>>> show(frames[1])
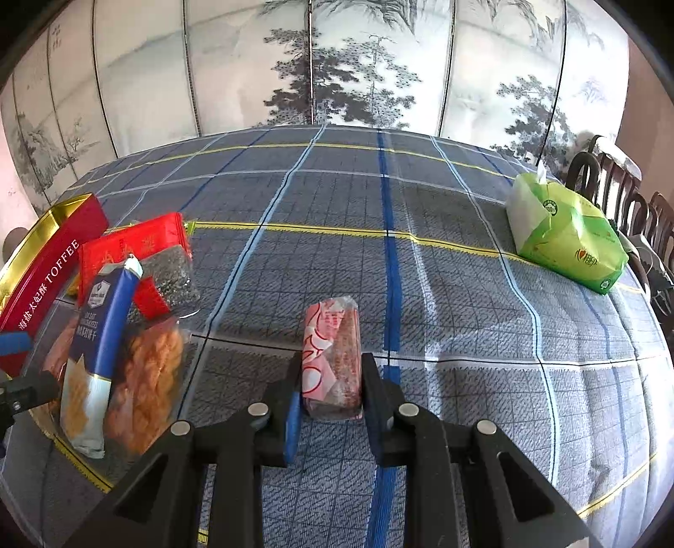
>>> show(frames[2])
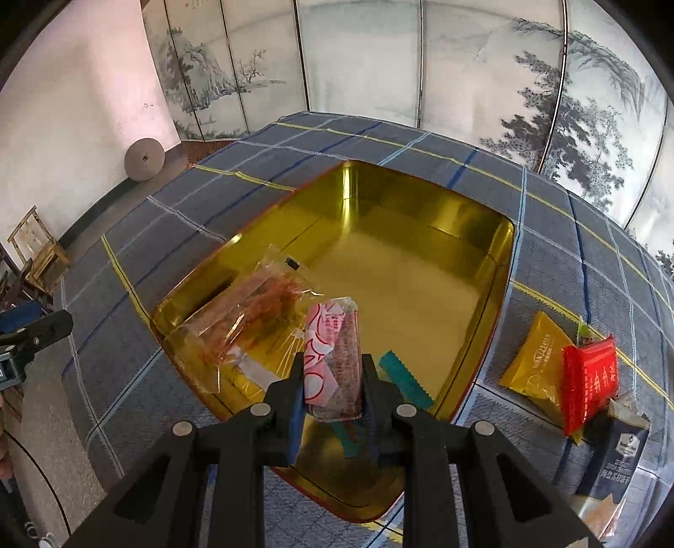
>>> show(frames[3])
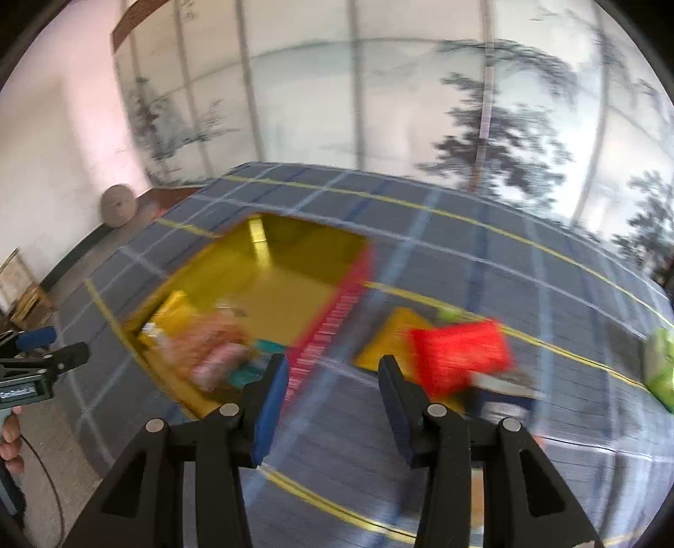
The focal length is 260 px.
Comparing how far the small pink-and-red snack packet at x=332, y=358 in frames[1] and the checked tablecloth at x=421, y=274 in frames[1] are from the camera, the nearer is the small pink-and-red snack packet.
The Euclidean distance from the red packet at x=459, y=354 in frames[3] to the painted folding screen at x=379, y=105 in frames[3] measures 38 inches.
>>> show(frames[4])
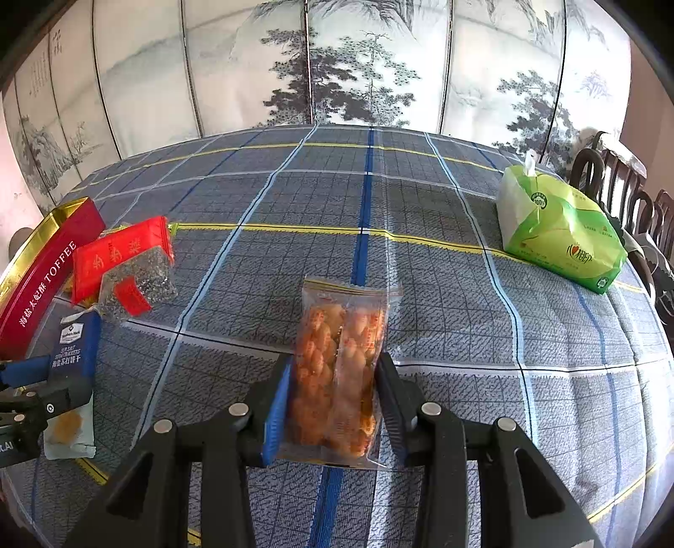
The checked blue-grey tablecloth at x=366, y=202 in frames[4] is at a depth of 9 inches.
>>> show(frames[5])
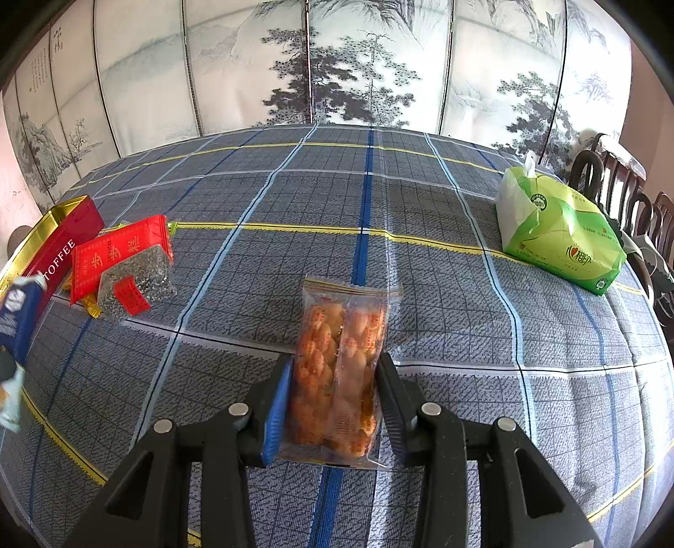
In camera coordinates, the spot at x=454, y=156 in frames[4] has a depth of 13 inches.
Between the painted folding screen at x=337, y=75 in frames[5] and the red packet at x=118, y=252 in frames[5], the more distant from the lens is the painted folding screen.
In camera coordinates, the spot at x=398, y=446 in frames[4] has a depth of 3 inches.
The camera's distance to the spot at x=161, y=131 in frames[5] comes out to 32 inches.
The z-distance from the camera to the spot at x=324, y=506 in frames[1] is 3 inches.
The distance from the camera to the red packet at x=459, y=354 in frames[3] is 8 inches.
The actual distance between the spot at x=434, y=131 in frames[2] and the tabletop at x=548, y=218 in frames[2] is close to 30 inches.
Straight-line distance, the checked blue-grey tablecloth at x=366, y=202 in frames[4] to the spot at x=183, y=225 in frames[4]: 7 inches.
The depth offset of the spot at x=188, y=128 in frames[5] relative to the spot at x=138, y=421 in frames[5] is 28 inches.
